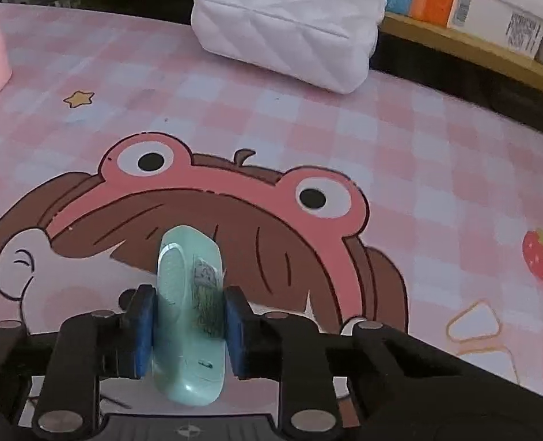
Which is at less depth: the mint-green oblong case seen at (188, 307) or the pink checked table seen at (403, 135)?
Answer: the mint-green oblong case
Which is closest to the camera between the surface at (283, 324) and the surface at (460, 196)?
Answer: the surface at (283, 324)
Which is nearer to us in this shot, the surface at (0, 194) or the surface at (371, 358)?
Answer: the surface at (371, 358)
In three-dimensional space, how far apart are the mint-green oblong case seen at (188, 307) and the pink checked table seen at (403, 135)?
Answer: about 19.2 cm
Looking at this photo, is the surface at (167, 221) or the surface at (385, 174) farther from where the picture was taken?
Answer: the surface at (385, 174)
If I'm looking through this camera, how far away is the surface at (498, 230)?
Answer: about 22.3 cm
